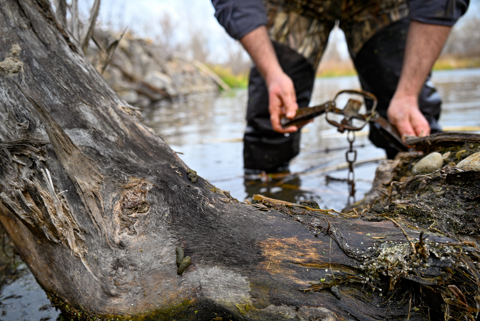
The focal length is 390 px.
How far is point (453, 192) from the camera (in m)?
0.804
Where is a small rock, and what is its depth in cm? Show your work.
Location: (428, 164)
Edge pixels: (412, 172), (441, 157)
Apparent size = √((441 - 412)² + (172 - 157)²) = 33 px
Actual size ≈ 8.0 cm
Depth = focal length · actual size / apparent size = 390 · 8.0 / 33 = 94.5 cm
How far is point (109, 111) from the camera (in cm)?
86.8
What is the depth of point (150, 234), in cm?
77.4
